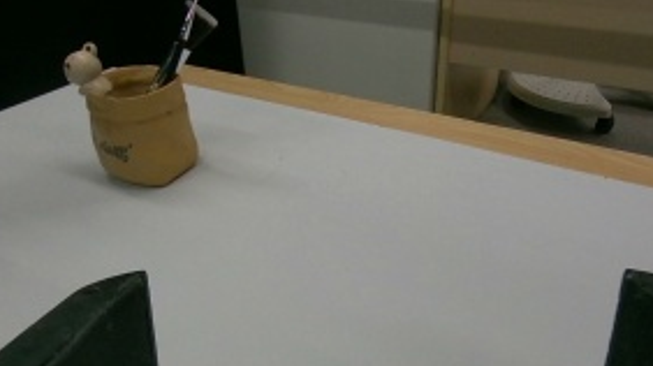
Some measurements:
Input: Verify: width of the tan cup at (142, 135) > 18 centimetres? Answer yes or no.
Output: no
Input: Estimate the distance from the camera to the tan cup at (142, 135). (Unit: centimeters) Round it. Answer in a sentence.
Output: As far as I can tell, the tan cup at (142, 135) is 38 centimetres from the camera.
